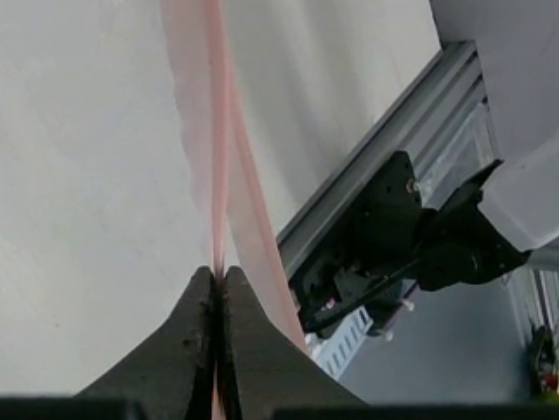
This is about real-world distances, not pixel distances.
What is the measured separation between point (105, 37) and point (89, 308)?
0.159 meters

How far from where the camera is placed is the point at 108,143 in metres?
0.396

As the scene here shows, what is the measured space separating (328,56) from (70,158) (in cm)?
27.2

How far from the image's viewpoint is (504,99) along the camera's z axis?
0.820 meters

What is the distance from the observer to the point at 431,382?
2.478 ft

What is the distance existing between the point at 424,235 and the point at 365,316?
12.2cm

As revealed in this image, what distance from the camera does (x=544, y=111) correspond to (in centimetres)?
80.3

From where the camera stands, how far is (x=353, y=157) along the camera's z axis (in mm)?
613

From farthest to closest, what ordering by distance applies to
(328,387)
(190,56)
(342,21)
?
(342,21), (190,56), (328,387)

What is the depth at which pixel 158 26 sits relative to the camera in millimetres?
423

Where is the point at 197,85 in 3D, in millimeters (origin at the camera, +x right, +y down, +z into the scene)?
(-57, -85, 453)

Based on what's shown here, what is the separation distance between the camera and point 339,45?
583 millimetres

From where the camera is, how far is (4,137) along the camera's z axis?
34.2cm

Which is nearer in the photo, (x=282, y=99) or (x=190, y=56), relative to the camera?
(x=190, y=56)

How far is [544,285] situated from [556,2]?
0.453m

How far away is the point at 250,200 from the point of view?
500 millimetres

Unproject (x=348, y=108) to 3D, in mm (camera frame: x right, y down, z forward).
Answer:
(58, -91, 602)

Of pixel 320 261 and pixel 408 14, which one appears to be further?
pixel 408 14

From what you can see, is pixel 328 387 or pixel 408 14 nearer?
pixel 328 387

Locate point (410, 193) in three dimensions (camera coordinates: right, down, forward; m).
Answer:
(0.117, -0.017, 0.632)

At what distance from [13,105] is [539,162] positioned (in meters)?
0.346

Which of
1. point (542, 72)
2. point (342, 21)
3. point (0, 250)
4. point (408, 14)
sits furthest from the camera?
point (542, 72)

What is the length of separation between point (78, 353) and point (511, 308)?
0.682 meters
